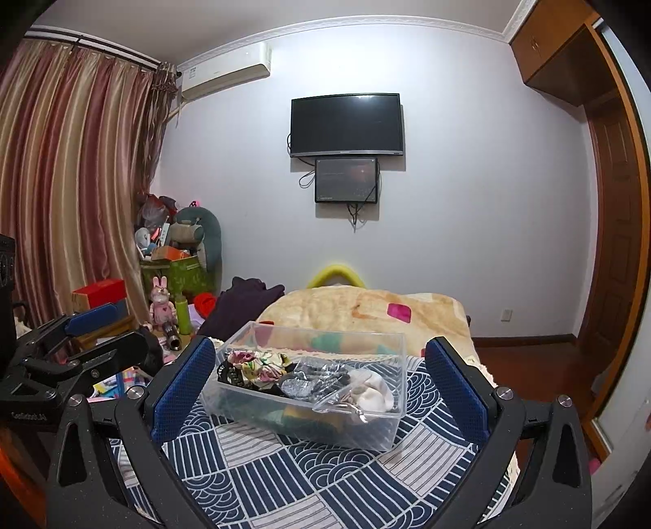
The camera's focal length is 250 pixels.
the bin at x=309, y=399 z-depth (inches) = 9
the spot at pixel x=217, y=241 to the bin at x=309, y=399 dist (inches) = 68
relative depth the spot at pixel x=217, y=241 wrt the spot at pixel x=476, y=406 (inches) = 67
distance from camera to the spot at pixel x=475, y=189 (inches) = 53
